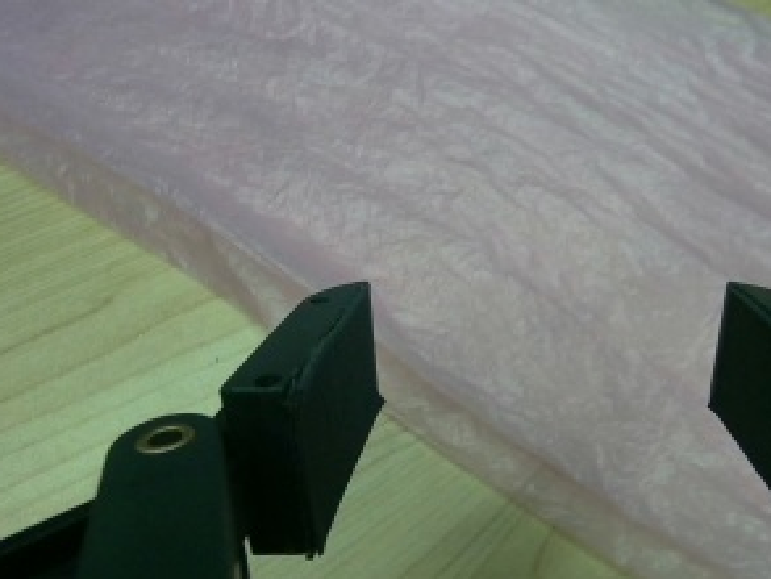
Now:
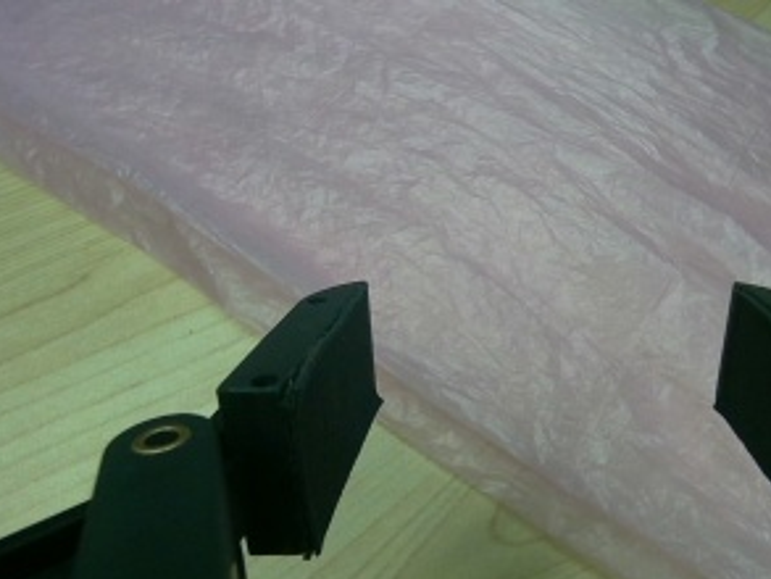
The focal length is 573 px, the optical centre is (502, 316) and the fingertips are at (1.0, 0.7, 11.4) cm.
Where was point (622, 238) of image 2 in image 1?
[674, 249]
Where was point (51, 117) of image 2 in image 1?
[84, 132]
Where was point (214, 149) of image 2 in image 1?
[250, 162]
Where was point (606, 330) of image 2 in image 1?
[662, 345]
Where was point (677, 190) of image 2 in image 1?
[725, 199]
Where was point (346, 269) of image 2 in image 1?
[392, 286]
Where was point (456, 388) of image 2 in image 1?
[515, 411]
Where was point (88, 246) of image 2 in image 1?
[110, 267]
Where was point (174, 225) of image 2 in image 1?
[213, 242]
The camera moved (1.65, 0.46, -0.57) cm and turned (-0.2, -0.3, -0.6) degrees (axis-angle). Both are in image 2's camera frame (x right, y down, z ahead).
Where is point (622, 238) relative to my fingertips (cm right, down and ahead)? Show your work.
Match in image 1: (674, 249)
Lens distortion: small
Corrected for the turn = (674, 249) rotated by (0.2, 0.3, 0.6) degrees = (678, 249)
Parallax in x = 678 - 622 = 56 px
Pixels from centre = 678 - 502 = 176 px
Depth = (focal length × move right - pixels from centre × move ahead) / parallax = (573 × 1.65 - 176 × (-0.57)) / 56 = (945.45 - (-100.32)) / 56 = 1045.77 / 56 = 18.7 cm
Right of the camera = (x - centre x) × depth / focal length = (622 - 502) × 18.7 / 573 = 3.9 cm
Down from the camera = (y - centre y) × depth / focal length = (238 - 316) × 18.7 / 573 = -2.5 cm
Offset = (right, down, depth) - fingertips = (3.9, -2.5, 18.7) - (1.0, 0.7, 11.4) = (2.9, -3.2, 7.3) cm
If I closed now, would that point be between the fingertips? no
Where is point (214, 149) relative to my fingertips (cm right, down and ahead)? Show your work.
Match in image 1: (250, 162)
Lens distortion: small
Corrected for the turn = (250, 162) rotated by (0.2, 0.3, 0.6) degrees = (255, 158)
Parallax in x = 255 - 214 = 41 px
Pixels from centre = 255 - 502 = -247 px
Depth = (focal length × move right - pixels from centre × move ahead) / parallax = (573 × 1.65 - (-247) × (-0.57)) / 41 = (945.45 - 140.79) / 41 = 804.66 / 41 = 19.6 cm
Right of the camera = (x - centre x) × depth / focal length = (214 - 502) × 19.6 / 573 = -9.9 cm
Down from the camera = (y - centre y) × depth / focal length = (149 - 316) × 19.6 / 573 = -5.7 cm
Offset = (right, down, depth) - fingertips = (-9.9, -5.7, 19.6) - (1.0, 0.7, 11.4) = (-10.9, -6.4, 8.2) cm
If I closed now, would that point be between the fingertips? no
